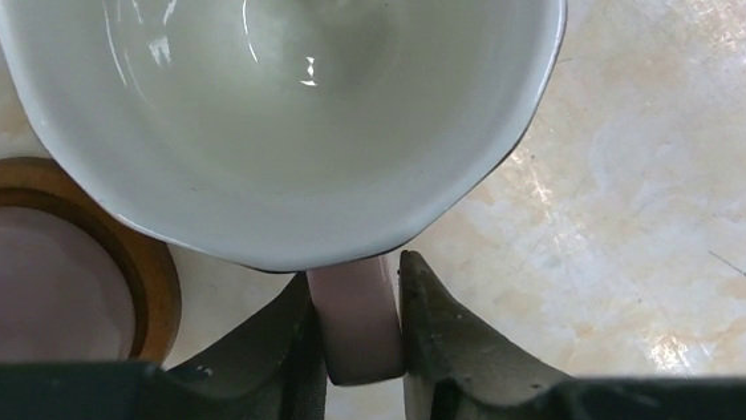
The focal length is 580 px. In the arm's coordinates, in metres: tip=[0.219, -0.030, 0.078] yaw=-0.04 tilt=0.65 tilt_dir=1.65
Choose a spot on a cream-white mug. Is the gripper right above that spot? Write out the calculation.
Cream-white mug: pixel (218, 105)
Where the gripper would land: (366, 266)
Gap right in the picture ≈ -0.026 m
Gap up in the picture ≈ 0.044 m
Picture right, in the arm's axes = (cos(yaw), sin(yaw)) = (cos(-0.04), sin(-0.04)) = (0.999, -0.040)
Picture up, in the arm's axes = (-sin(yaw), cos(yaw)) = (0.040, 0.999)
Move = gap right · picture right + gap up · picture up = -0.026 · (0.999, -0.040) + 0.044 · (0.040, 0.999) = (-0.024, 0.045) m
Goal = tip + move = (0.219, -0.030) + (-0.024, 0.045) = (0.195, 0.015) m
Distance to move = √((-0.024)² + 0.045²) = 0.051 m
Lined up (within 0.02 m)? 0.051 ≥ 0.02, so no
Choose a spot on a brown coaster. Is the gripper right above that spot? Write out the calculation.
Brown coaster: pixel (31, 184)
Where the gripper would land: (366, 266)
Gap right in the picture ≈ -0.127 m
Gap up in the picture ≈ 0.008 m
Picture right, in the arm's axes = (cos(yaw), sin(yaw)) = (cos(-0.04), sin(-0.04)) = (0.999, -0.040)
Picture up, in the arm's axes = (-sin(yaw), cos(yaw)) = (0.040, 0.999)
Move = gap right · picture right + gap up · picture up = -0.127 · (0.999, -0.040) + 0.008 · (0.040, 0.999) = (-0.127, 0.013) m
Goal = tip + move = (0.219, -0.030) + (-0.127, 0.013) = (0.092, -0.017) m
Distance to move = √((-0.127)² + 0.013²) = 0.128 m
Lined up (within 0.02 m)? 0.128 ≥ 0.02, so no
